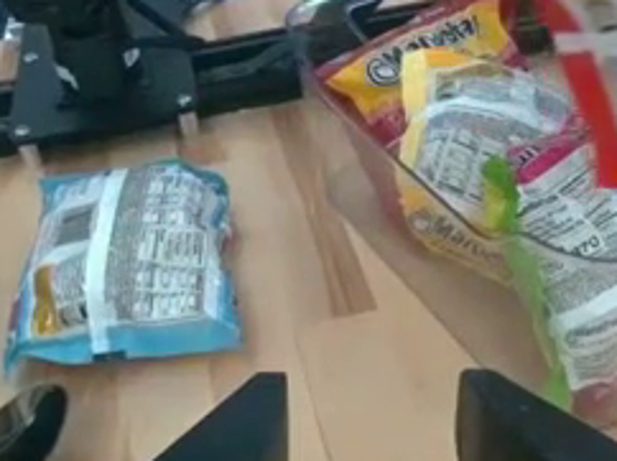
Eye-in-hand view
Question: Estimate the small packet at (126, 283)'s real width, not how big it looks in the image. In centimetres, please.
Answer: Roughly 9.8 centimetres.

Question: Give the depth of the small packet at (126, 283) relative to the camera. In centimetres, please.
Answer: Roughly 39.4 centimetres.

